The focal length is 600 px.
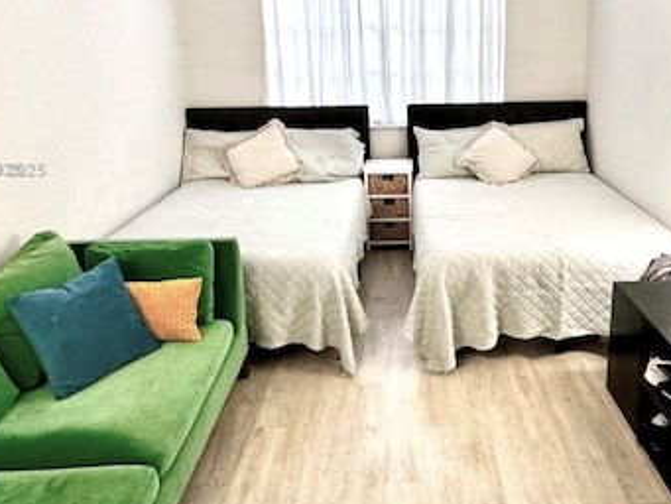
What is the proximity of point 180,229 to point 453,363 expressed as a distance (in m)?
1.66

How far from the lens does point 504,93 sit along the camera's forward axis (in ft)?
14.4

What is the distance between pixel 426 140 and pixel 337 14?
45.4 inches

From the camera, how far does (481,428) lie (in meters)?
2.61

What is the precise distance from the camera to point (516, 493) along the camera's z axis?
2256 mm

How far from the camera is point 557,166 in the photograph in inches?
164

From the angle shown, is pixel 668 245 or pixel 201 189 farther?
pixel 201 189

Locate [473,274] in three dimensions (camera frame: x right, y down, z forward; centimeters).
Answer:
(68, 10, 291)

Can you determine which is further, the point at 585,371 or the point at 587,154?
the point at 587,154

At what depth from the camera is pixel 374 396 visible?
2.89m

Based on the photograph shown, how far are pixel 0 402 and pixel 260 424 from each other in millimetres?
1009

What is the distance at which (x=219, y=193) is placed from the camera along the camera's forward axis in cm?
410

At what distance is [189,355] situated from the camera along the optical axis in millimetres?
2467

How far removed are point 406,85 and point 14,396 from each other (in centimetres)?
323

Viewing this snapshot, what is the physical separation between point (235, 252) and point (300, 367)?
2.49 feet

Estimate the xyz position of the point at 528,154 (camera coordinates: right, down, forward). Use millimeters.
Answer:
(1376, -695, 4088)

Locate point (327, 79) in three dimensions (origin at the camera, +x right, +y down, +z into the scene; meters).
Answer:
(-0.05, -1.32, 4.50)

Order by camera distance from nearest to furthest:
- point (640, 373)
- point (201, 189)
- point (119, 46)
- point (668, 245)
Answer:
point (640, 373), point (668, 245), point (119, 46), point (201, 189)

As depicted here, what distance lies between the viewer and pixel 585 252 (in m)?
2.84

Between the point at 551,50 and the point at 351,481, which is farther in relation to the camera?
the point at 551,50

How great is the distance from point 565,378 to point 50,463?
2.12 metres

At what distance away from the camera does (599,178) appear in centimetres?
408

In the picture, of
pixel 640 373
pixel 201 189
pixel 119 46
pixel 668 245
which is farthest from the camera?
pixel 201 189
